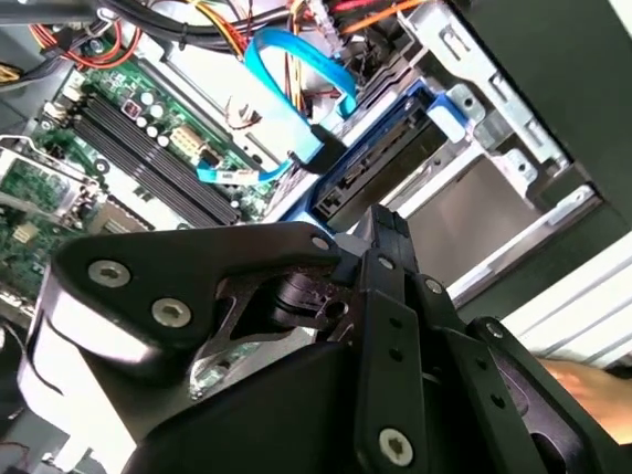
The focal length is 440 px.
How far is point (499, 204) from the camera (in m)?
0.250
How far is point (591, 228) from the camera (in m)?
0.176
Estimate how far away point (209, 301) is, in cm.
7.8
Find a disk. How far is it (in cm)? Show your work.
Position in the image: (381, 166)
Edge pixels: (360, 141), (400, 182)
Size in the image = sqrt((400 - 360)^2 + (182 - 141)^2) = 57 px
True size ≈ 2.4 cm
Distance = focal length * true size / size in the image = 440 * 2.4 / 57 = 18.5 cm
